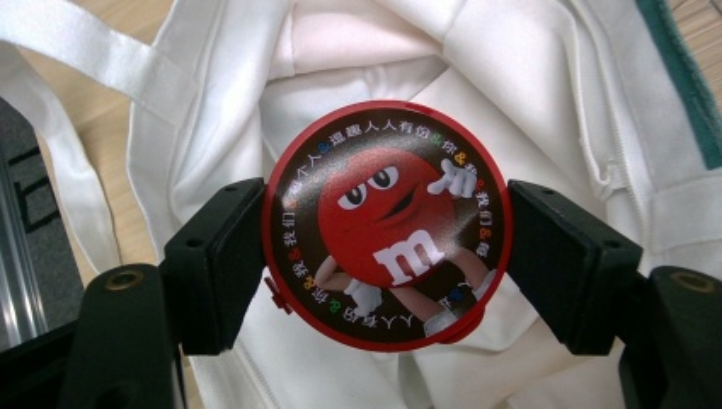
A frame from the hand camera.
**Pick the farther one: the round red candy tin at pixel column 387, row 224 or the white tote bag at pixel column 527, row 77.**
It would be the white tote bag.

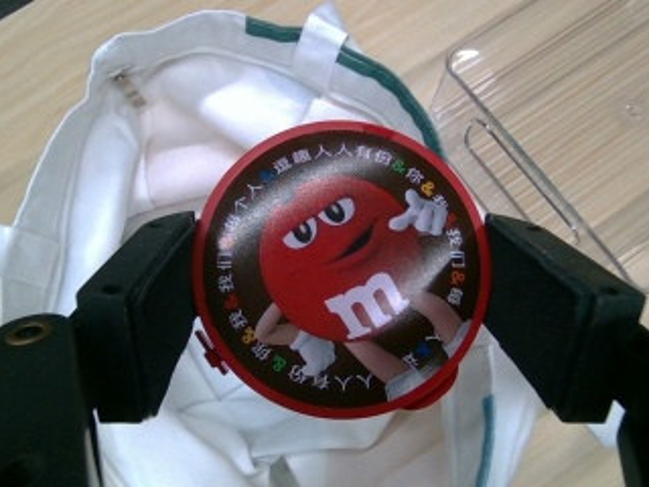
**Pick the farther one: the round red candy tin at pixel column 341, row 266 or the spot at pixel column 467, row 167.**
It would be the spot at pixel column 467, row 167.

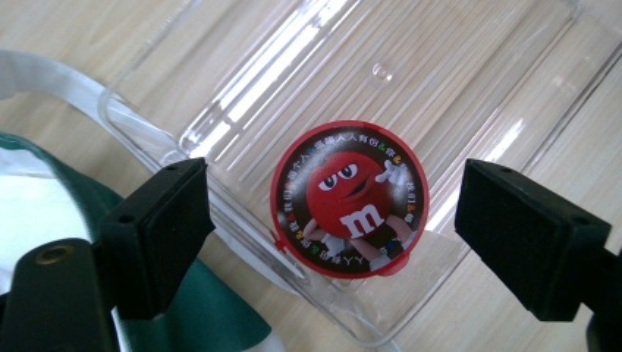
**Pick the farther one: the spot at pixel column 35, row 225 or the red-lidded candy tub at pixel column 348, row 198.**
It would be the spot at pixel column 35, row 225.

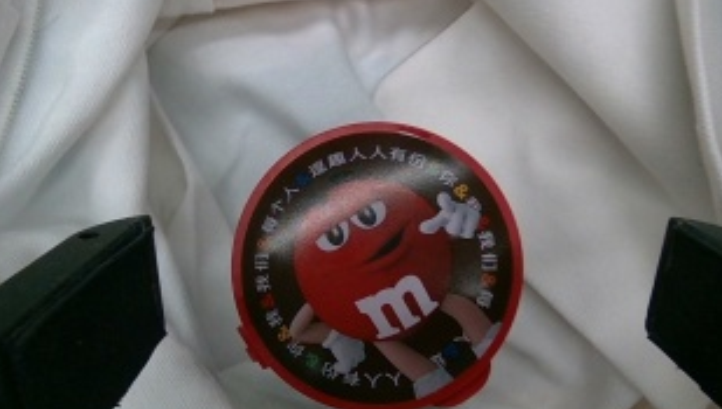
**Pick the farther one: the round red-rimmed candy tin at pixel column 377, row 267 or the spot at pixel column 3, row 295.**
It would be the round red-rimmed candy tin at pixel column 377, row 267.

